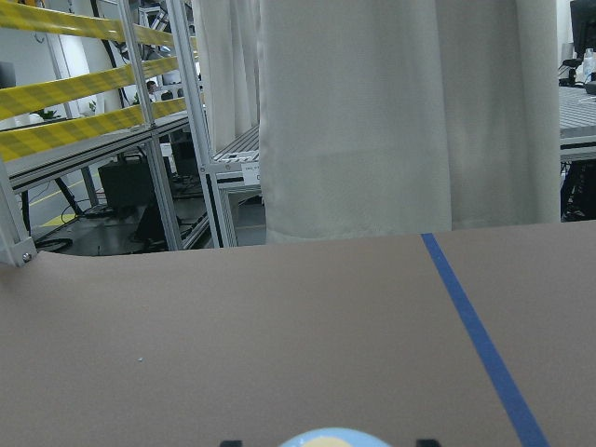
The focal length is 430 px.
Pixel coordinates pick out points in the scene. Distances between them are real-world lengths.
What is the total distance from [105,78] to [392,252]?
5.818 feet

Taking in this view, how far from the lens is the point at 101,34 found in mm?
1824

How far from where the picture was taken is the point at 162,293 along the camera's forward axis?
0.353m

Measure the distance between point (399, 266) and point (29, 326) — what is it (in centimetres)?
28.9

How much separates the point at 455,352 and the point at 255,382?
0.112 metres

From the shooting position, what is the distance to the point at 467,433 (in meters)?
0.188

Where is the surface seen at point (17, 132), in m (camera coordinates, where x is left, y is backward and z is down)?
(0.839, -1.288, -0.277)

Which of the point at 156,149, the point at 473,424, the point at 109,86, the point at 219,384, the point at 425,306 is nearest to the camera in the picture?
the point at 473,424

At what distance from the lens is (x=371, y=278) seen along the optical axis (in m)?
0.331

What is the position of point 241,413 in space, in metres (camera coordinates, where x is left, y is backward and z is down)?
(0.028, -0.217, 0.095)

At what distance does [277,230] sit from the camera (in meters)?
0.991

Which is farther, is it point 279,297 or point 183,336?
point 279,297

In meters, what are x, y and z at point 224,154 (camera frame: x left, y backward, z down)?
(0.184, -1.088, -0.179)

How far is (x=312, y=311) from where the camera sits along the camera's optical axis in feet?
0.981

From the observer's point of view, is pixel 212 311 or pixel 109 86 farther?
pixel 109 86

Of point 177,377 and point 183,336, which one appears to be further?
point 183,336

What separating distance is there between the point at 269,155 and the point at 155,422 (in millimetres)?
754

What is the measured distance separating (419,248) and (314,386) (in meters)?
0.185

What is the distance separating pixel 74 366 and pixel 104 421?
0.066 metres

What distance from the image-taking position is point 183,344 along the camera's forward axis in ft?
0.922

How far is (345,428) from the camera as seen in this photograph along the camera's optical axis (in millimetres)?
199

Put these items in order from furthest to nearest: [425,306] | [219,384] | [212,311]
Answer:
1. [212,311]
2. [425,306]
3. [219,384]

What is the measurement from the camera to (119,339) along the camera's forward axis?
296mm
